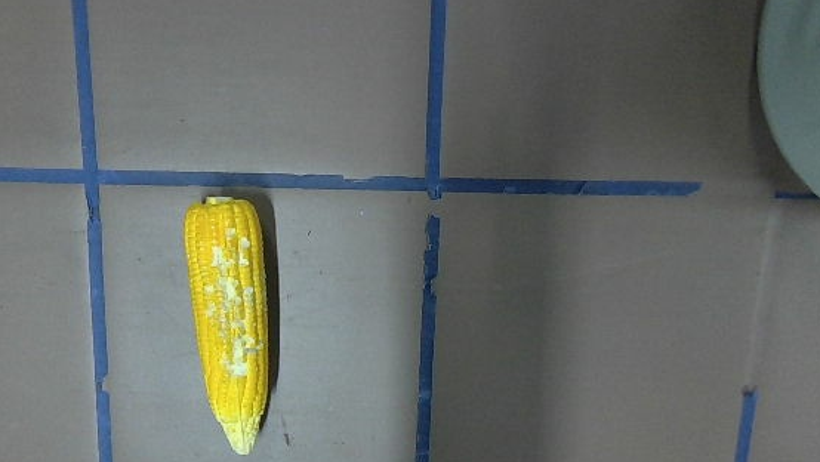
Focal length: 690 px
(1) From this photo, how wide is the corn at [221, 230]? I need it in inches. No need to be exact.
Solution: My estimate is 2 in.
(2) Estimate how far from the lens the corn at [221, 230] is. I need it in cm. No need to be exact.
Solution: Roughly 44 cm from the viewpoint.
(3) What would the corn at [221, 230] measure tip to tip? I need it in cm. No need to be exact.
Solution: I make the corn at [221, 230] about 18 cm.
